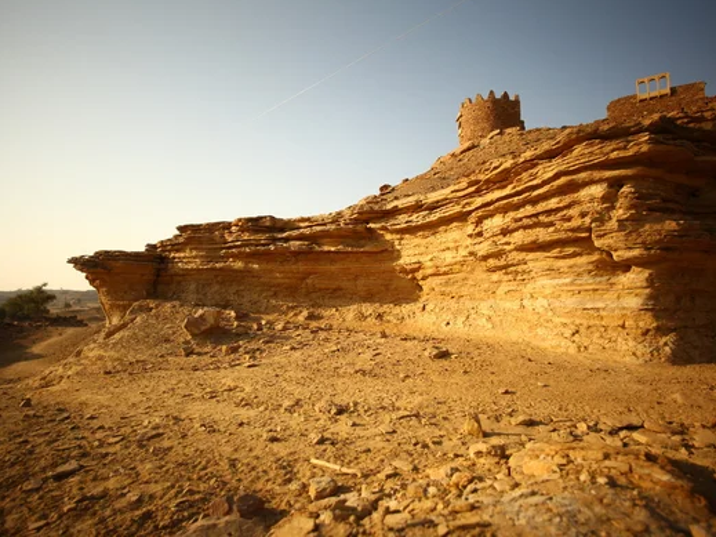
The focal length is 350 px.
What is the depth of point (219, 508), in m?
3.29
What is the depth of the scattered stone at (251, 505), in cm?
328.1
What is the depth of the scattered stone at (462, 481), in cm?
324.8
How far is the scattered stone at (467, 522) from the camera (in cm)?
259.9
